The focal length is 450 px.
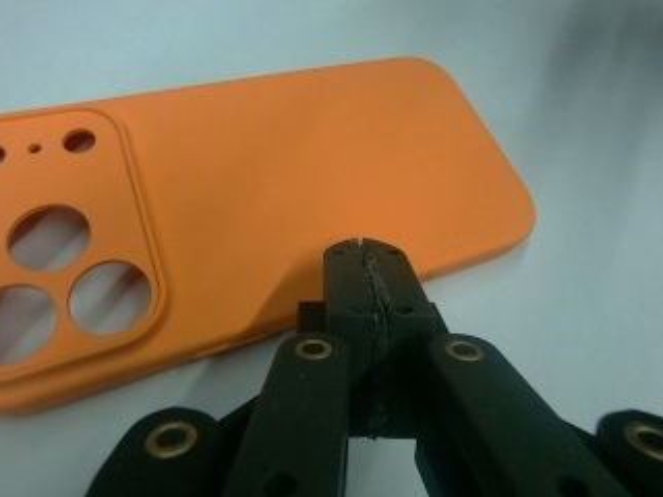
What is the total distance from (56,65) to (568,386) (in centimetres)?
17.9

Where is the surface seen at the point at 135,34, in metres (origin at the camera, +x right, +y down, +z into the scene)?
(-0.068, -0.074, 0.152)

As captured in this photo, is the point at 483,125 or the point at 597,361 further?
the point at 483,125

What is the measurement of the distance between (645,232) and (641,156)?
0.04 meters

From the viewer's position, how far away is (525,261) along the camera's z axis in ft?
0.46

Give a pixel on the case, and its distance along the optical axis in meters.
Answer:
[224,208], 0.101 meters

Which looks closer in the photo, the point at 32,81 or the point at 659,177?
the point at 32,81

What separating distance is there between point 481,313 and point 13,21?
17.5 cm

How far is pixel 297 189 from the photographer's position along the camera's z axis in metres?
0.11

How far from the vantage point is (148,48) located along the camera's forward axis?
15.0 centimetres

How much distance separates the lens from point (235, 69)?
153mm

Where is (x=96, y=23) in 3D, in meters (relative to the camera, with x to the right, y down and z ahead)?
(-0.081, -0.077, 0.150)

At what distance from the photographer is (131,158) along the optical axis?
4.55 inches

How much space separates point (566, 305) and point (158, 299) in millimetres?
115

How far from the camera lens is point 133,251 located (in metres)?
0.10

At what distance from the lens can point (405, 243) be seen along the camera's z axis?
0.11m

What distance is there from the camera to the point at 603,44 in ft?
0.69

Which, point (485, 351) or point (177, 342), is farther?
point (177, 342)
